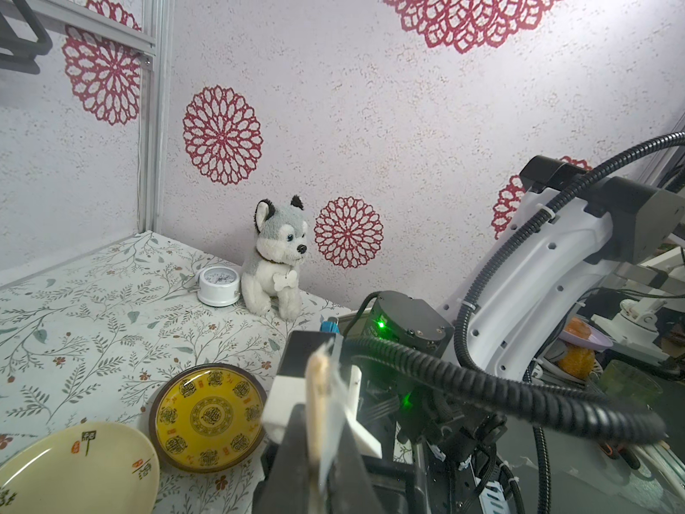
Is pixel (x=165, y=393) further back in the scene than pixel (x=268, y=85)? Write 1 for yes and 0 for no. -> 0
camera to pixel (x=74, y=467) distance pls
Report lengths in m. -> 0.285
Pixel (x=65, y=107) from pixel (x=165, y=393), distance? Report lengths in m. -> 0.521
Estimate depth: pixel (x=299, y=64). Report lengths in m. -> 0.599
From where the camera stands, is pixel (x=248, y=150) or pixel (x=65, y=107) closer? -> pixel (x=65, y=107)
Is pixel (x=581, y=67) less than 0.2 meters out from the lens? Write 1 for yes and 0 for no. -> 0
